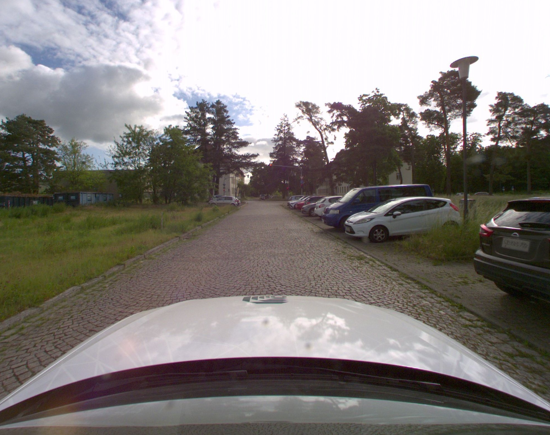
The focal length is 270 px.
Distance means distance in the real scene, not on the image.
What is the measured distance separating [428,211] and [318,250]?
14.5 feet

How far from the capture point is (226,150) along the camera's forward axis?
5566 cm

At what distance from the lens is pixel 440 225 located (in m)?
7.82

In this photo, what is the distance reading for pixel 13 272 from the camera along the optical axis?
5181 millimetres

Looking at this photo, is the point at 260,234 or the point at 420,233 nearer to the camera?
the point at 420,233

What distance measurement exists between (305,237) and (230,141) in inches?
2014

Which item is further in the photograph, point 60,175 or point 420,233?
point 60,175

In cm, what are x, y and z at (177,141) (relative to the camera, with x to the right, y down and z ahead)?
(-1145, -875, 3046)

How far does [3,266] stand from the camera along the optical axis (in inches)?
224

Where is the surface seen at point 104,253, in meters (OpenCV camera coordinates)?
(-4.49, 0.92, 6.99)

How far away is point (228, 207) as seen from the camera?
1128 inches

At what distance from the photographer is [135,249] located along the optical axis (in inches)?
271

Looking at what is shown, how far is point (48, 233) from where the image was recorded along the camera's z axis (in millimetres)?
10124

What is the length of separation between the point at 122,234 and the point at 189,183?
23.6 meters

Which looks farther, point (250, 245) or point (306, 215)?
point (306, 215)

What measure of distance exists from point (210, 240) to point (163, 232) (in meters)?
2.13

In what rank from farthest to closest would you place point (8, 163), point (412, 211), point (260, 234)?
point (8, 163) > point (260, 234) > point (412, 211)

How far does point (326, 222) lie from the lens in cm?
1219

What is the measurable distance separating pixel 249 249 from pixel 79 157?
6328 cm

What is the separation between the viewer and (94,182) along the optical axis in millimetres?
57299

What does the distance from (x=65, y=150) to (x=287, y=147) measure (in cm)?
5231

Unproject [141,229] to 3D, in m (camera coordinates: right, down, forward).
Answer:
(-5.12, 0.46, 10.10)

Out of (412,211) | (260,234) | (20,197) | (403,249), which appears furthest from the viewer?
(20,197)
